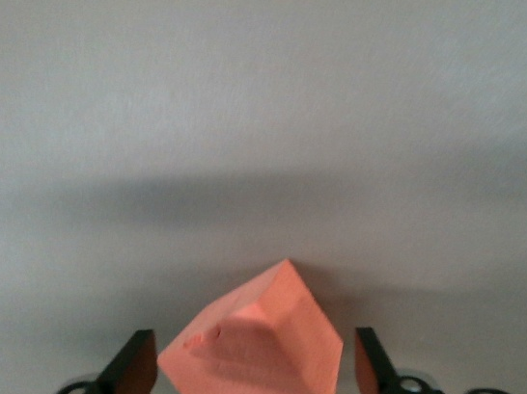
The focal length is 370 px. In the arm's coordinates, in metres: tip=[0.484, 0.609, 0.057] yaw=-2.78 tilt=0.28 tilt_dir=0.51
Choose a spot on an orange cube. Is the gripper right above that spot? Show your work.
Orange cube: at (258, 359)
Spot straight below the gripper: (255, 337)
Gap right in the image: about 0.004 m
Gap up in the image: about -0.003 m
Image right, in the arm's axes = (cos(yaw), sin(yaw)) = (cos(-2.78), sin(-2.78)) = (-0.935, -0.354)
Image up, in the arm's axes = (-sin(yaw), cos(yaw)) = (0.354, -0.935)
Move = gap right * image right + gap up * image up = 0.004 * (-0.935, -0.354) + (-0.003) * (0.354, -0.935) = (-0.005, 0.001) m
Target = tip + move = (0.484, 0.609) + (-0.005, 0.001) = (0.479, 0.610) m
Length of the move = sqrt((-0.005)^2 + 0.001^2) = 0.005 m
Lined up (within 0.02 m)? 0.005 < 0.02, so yes
